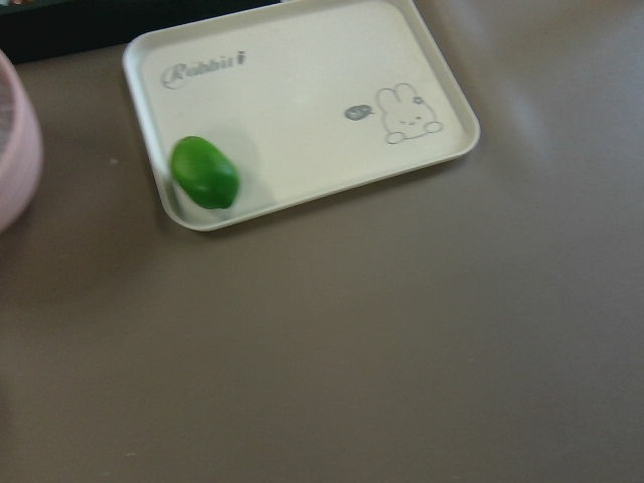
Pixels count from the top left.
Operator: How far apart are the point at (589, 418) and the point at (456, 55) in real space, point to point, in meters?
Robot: 0.394 m
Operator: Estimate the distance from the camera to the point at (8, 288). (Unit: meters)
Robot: 0.428 m
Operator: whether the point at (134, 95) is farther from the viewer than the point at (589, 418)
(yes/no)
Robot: yes
